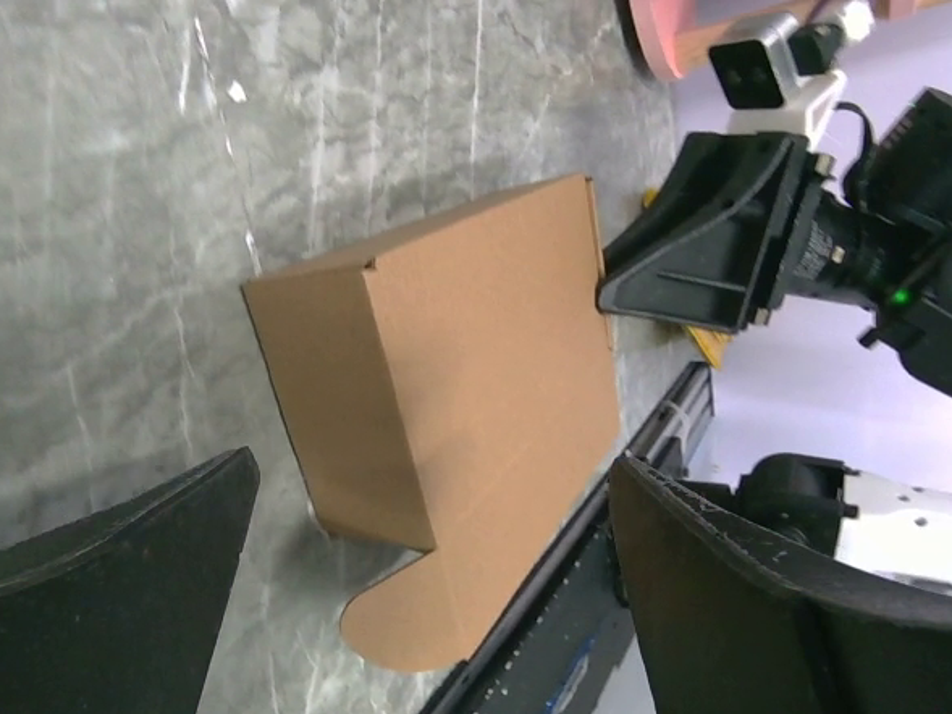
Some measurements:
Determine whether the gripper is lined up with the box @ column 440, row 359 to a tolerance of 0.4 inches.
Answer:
No.
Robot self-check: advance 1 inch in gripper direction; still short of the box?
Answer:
Yes.
